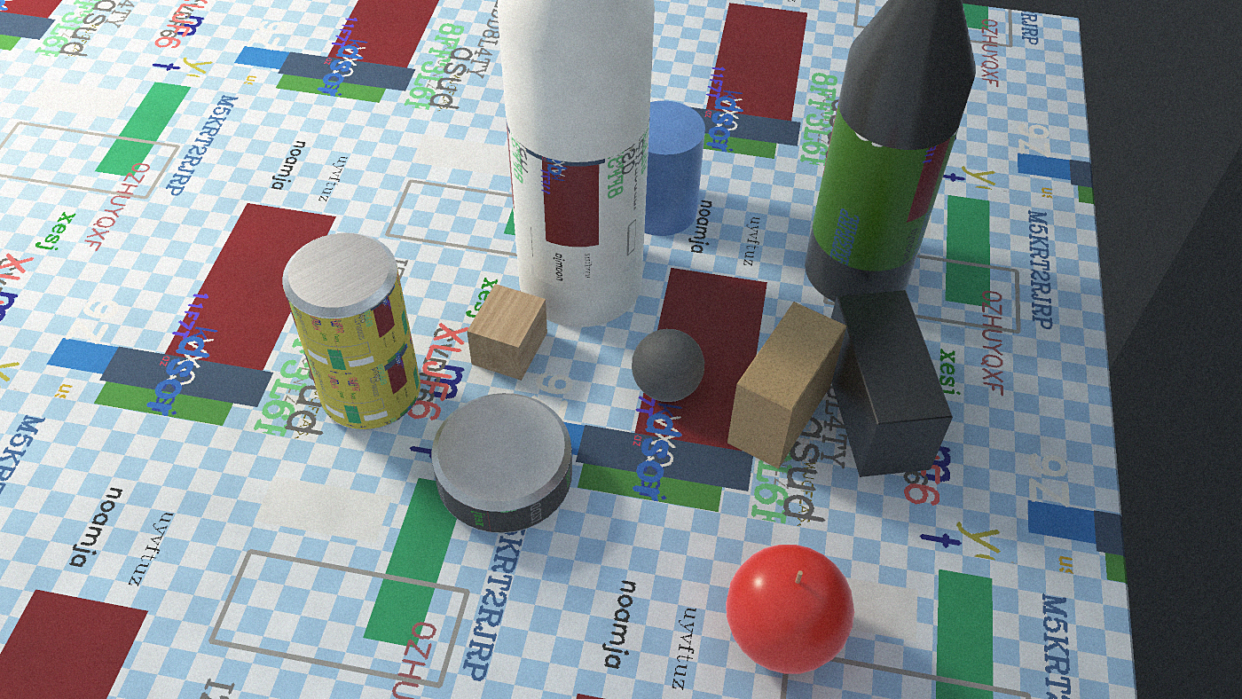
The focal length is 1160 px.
farther from camera: the cylinder at 672,168 or the can at 354,329?
The cylinder.
Please report the distance between the lens and the ball at 668,365.
73.2 cm.
Between the spot at pixel 914,589 and the ball at 668,365, how far is it?
20.1 cm.
nearer the camera? the spot at pixel 803,8 or the block at 507,332
The block at 507,332.
The spot at pixel 900,145 is less than 160 cm from camera, true? (Y/N)
Y.
